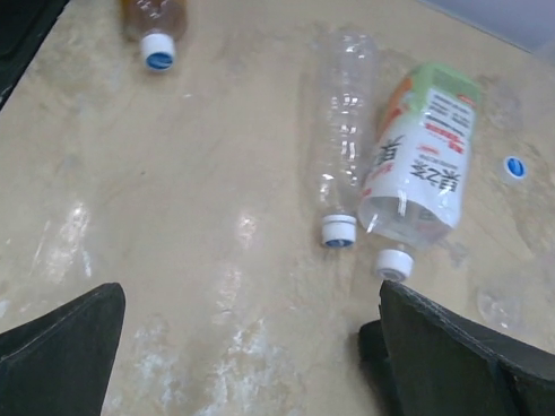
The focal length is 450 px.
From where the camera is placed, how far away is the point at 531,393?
6.7cm

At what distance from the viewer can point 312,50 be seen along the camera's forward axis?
20.52 inches

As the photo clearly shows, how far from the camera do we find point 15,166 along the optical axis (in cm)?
35.8

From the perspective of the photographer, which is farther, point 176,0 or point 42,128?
point 176,0

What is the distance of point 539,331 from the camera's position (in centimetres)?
45.8

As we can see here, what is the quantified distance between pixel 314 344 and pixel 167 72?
296 mm

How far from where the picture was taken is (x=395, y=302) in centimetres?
13.3

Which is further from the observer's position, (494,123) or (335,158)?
(494,123)

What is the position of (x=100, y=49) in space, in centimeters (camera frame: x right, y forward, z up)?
(-17.3, 43.3, 15.4)

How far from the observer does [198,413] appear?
324 mm

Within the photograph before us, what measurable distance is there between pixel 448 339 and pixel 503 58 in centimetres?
64.3

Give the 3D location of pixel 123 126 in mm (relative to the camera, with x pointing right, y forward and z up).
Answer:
(-141, 406, 75)

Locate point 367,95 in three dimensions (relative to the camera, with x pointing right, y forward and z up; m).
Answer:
(0.087, 0.443, 0.108)

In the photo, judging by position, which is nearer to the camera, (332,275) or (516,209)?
(332,275)

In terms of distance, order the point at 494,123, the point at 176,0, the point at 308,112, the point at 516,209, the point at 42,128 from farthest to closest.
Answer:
the point at 494,123
the point at 516,209
the point at 308,112
the point at 176,0
the point at 42,128

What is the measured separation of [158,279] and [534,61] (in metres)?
0.604

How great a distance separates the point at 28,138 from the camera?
1.221 ft

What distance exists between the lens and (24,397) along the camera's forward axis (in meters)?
0.081

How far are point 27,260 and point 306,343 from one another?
9.24 inches

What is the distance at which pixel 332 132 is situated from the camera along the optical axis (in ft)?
1.393

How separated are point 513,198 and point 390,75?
7.97 inches

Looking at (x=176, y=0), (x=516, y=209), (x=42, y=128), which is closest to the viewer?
(x=42, y=128)

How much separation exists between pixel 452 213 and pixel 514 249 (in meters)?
0.153
